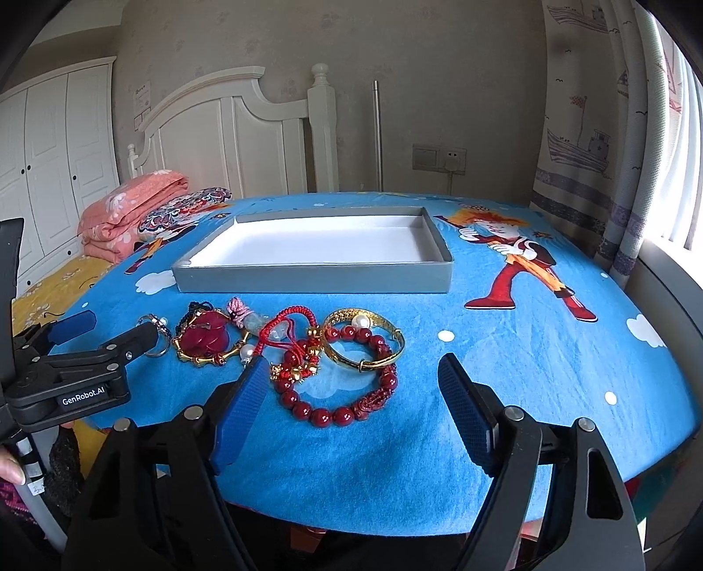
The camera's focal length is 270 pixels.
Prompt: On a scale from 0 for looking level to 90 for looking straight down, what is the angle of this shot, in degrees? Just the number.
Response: 32

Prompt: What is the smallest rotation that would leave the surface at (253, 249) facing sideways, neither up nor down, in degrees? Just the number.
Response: 86

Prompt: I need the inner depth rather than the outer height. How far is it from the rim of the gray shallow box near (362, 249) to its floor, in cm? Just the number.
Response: 2.8

